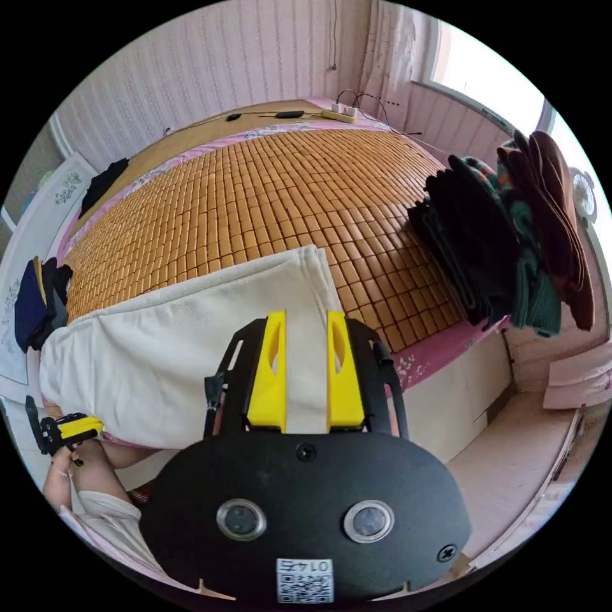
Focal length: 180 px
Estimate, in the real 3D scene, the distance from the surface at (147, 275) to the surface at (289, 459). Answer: around 39.7 centimetres
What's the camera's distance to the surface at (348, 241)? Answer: around 27.5 centimetres
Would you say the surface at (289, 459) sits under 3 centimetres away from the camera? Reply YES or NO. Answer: NO
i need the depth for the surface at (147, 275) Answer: around 26.4 centimetres
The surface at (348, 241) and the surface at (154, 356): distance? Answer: around 35.3 centimetres
